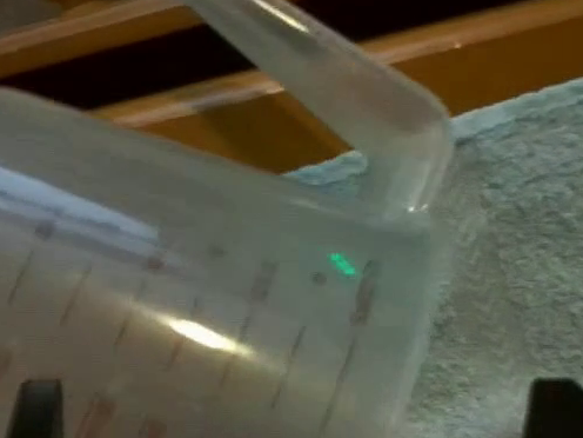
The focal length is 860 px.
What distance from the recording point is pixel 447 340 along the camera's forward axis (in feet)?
0.961

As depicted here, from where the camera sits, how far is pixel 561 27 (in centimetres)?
28.5

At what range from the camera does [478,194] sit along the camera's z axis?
286mm

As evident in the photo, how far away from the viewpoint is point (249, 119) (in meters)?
0.279

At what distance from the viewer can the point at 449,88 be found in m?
0.284

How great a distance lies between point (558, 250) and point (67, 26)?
23.2cm

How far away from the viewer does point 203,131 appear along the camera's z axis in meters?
0.278

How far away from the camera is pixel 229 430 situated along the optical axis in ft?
0.554

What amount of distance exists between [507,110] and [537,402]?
14.0 centimetres

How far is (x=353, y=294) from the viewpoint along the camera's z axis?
18.2 cm

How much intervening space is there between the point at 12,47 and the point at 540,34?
21.9 cm

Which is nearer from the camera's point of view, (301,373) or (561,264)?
(301,373)

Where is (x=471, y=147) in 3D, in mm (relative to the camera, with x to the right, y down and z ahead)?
(54, -21, 284)

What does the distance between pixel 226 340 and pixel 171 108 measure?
0.123m

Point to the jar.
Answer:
(131, 332)

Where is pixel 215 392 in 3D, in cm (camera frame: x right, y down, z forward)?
(-1.5, 3.5, 17.0)

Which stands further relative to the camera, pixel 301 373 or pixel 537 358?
pixel 537 358
